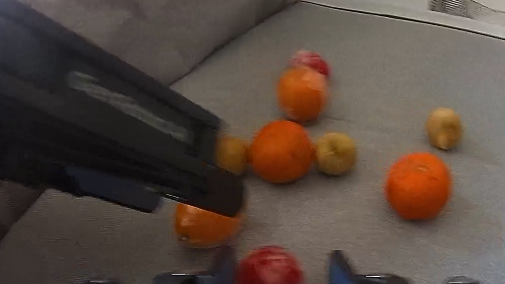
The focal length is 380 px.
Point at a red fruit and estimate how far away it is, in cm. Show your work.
Position in the image: (304, 59)
Opposite edges: (293, 55), (329, 68)
Size in the image = sqrt((329 - 293)**2 + (68 - 55)**2) = 38 px
Real size ~ 3.1 cm
Depth = focal length * real size / size in the image = 380 * 3.1 / 38 = 31.0 cm
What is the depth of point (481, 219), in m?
0.198
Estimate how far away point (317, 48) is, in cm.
35.5
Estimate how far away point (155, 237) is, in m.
0.213
